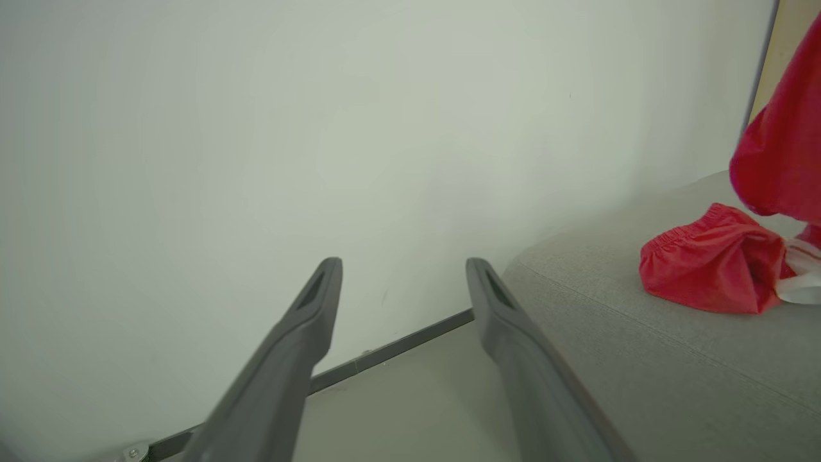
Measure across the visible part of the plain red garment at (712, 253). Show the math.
Physical size ≈ 14.2 cm
Edge pixels: (707, 310), (717, 203)
Size in the image = √((717 − 707)² + (310 − 203)²) = 107 px
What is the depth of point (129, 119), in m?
0.478
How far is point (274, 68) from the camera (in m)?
0.545
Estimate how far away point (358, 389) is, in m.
0.798
